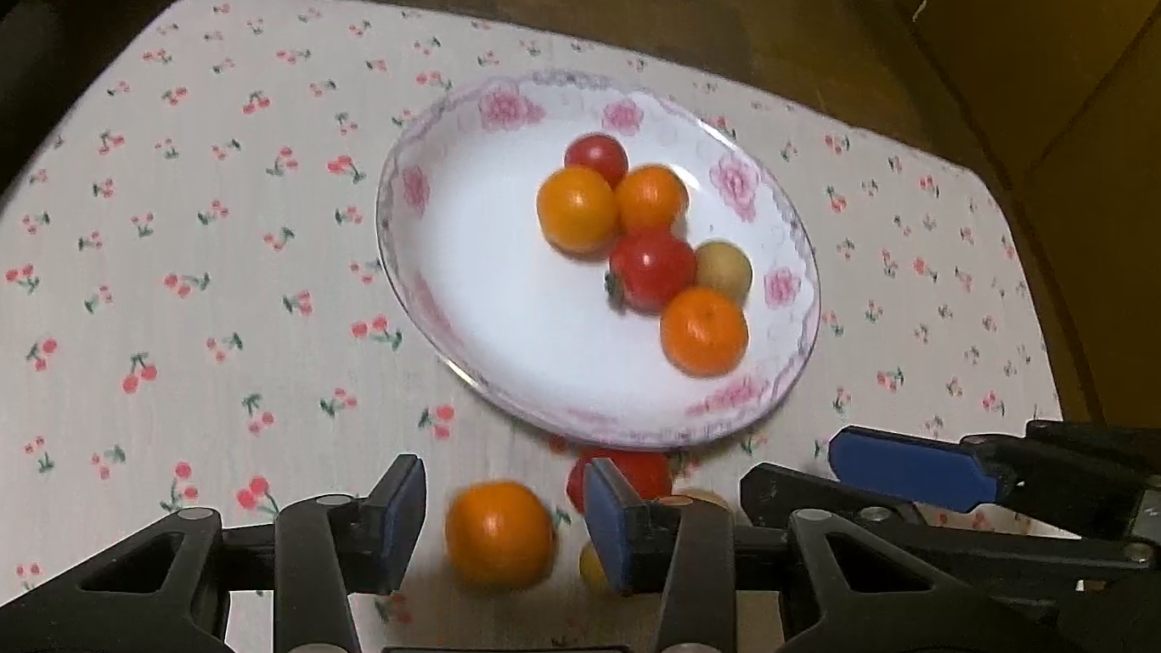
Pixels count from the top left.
the orange at <706, 337> width estimate: 1.4 inches
more remote of the red tomato at <602, 153> and the orange at <706, 337>: The red tomato
